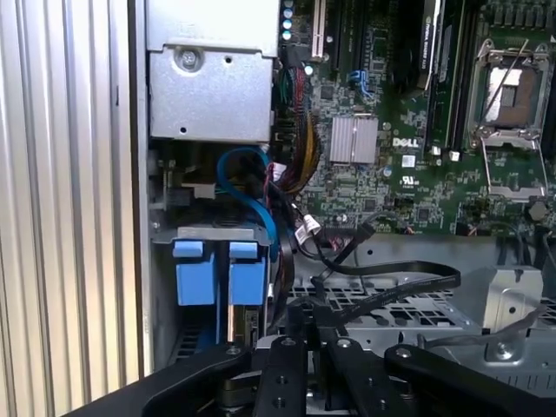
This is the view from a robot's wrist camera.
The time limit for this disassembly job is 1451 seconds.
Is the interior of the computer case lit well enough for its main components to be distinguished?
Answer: Yes, the lighting is sufficient for the main components to be distinguished.
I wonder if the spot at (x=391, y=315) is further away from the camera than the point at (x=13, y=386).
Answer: no
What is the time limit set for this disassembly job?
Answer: The time limit is 1451 seconds.
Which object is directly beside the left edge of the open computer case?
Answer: A ridged, corrugated metallic surface is directly beside the left edge of the case.
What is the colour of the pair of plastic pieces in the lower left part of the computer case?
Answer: The pair of plastic pieces is blue.
